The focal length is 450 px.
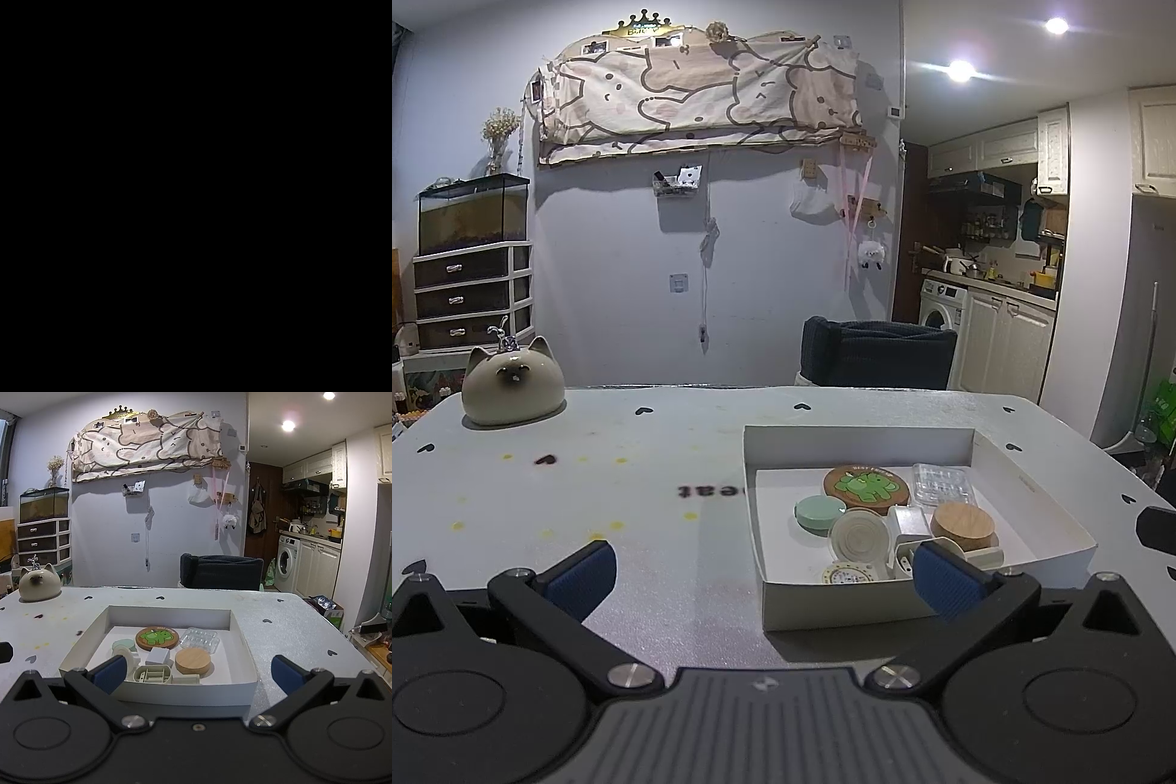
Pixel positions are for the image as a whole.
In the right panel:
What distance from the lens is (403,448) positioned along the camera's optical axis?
0.494 m

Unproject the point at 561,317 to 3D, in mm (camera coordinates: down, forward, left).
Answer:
(-248, 1282, 691)

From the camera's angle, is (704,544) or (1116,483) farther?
(1116,483)

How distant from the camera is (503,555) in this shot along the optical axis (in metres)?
0.337

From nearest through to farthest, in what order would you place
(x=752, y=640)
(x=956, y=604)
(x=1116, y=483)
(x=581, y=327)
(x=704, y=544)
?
1. (x=956, y=604)
2. (x=752, y=640)
3. (x=704, y=544)
4. (x=1116, y=483)
5. (x=581, y=327)

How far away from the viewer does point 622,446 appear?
56.3cm

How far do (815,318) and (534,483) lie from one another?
2.228ft

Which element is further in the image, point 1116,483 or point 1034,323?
point 1034,323

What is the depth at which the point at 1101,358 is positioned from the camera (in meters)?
1.603

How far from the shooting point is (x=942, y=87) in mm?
1900

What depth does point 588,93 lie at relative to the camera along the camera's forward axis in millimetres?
1032

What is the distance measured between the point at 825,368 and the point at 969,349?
2.072m

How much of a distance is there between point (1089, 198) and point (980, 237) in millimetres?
1665

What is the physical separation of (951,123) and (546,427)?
9.900 ft

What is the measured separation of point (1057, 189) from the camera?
5.922 feet

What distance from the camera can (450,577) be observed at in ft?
0.963

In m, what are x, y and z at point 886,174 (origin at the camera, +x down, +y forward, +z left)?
(-0.689, 1.272, -0.324)
